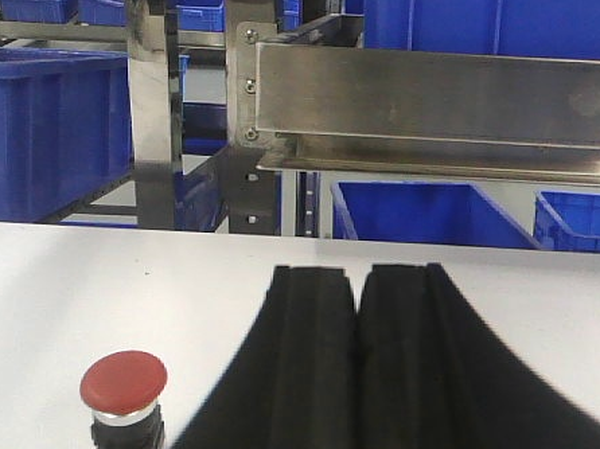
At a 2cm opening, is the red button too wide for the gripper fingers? Yep
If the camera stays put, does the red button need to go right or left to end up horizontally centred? Right
